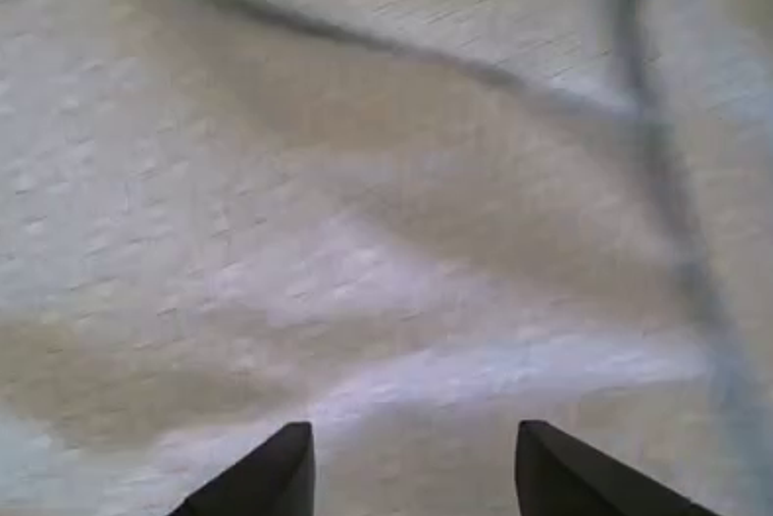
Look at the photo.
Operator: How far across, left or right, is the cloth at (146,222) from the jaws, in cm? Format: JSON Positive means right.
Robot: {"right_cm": -7.1}
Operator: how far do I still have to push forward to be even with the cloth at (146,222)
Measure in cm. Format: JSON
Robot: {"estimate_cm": 8.4}
